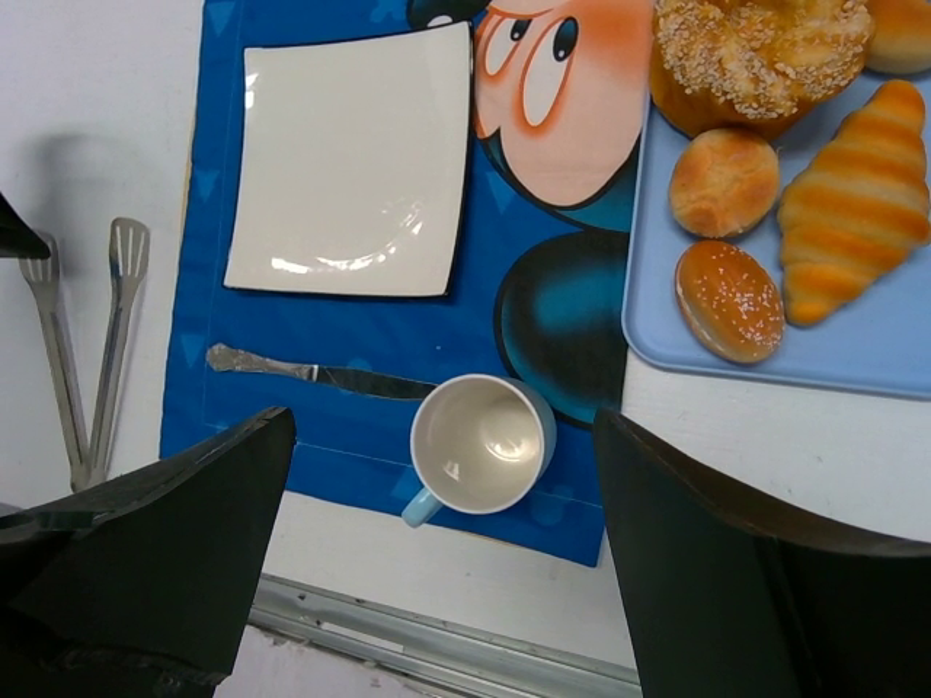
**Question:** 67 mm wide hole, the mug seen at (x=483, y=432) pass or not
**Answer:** No.

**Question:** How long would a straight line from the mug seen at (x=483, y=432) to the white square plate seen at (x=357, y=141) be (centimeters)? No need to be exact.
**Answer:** 26 cm.

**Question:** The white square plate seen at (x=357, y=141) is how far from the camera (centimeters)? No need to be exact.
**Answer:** 47 cm.

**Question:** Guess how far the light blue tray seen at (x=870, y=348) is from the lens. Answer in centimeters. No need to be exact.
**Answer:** 36 cm.

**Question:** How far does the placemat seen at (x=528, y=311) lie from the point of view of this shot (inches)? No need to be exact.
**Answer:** 17 in.

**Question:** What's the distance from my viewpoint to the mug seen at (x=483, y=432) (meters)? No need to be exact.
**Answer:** 0.42 m.

